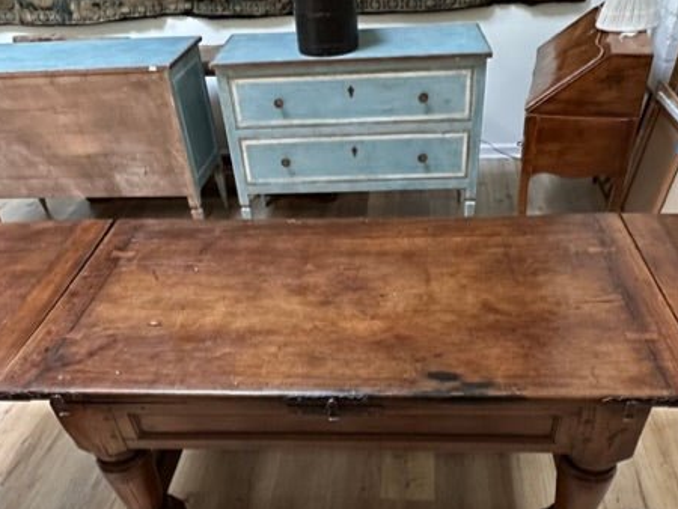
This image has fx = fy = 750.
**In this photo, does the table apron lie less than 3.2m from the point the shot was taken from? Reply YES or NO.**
YES

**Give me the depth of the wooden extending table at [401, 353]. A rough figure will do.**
1.4m

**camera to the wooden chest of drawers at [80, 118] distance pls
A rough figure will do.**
2.7m

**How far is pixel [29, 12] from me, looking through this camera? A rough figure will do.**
3.0m

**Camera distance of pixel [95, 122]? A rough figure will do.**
2.8m

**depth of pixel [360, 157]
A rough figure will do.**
2.8m

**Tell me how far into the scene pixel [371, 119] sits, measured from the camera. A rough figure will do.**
2.7m

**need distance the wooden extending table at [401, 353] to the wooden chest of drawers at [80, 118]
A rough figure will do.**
1.9m

